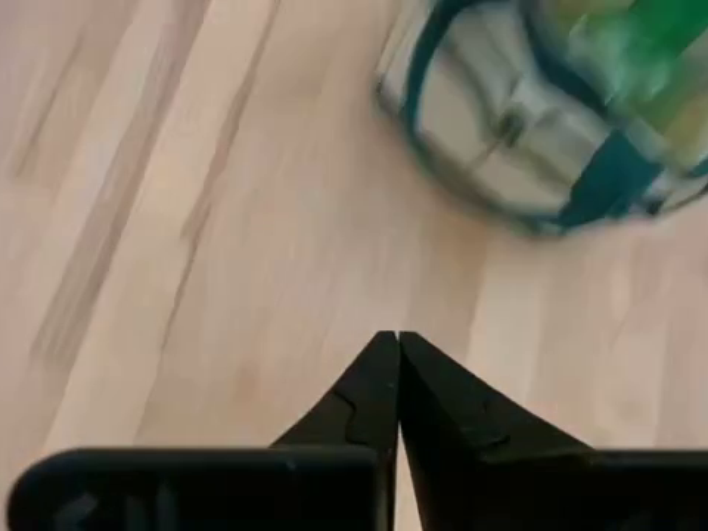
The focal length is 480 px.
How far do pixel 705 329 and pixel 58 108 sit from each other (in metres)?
0.48

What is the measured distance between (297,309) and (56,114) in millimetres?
209

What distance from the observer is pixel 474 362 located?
0.32 m

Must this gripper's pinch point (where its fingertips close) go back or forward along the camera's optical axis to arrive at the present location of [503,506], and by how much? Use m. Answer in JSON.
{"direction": "back", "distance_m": 0.060}

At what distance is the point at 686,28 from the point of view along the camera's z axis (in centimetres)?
24.1

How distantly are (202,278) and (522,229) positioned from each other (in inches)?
8.83

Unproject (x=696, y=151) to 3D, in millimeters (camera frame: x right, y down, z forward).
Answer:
(159, -53, 220)

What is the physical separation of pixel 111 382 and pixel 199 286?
3.04 inches

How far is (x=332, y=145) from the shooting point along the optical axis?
33.7 cm

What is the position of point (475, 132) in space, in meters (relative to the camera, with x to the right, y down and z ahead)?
(0.067, -0.073, 0.262)

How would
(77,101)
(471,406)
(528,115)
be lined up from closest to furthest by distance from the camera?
(471,406) → (528,115) → (77,101)

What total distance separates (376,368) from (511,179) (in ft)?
0.69

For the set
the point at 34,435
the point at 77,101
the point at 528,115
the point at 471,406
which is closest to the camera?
the point at 471,406

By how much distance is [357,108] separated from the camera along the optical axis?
345 millimetres

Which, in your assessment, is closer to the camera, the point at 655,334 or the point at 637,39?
the point at 637,39

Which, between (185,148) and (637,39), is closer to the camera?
(637,39)

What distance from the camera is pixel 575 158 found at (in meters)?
0.23

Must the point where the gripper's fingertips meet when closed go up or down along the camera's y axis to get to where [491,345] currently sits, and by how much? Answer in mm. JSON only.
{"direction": "down", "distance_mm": 35}

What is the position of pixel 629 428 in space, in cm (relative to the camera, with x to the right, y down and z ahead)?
(18.7, 11.1, 32.2)

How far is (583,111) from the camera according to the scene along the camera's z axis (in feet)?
0.72

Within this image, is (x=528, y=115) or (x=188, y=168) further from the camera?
(x=188, y=168)

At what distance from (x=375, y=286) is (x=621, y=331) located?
17.9 centimetres

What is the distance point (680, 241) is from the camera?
35.9 cm

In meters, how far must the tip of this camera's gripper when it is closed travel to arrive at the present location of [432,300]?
0.22

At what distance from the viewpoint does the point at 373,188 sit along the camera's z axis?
33.4 centimetres

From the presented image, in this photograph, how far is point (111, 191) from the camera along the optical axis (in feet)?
1.01

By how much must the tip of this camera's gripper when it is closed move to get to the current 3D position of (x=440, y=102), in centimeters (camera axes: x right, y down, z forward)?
(4.0, -11.2, 16.3)
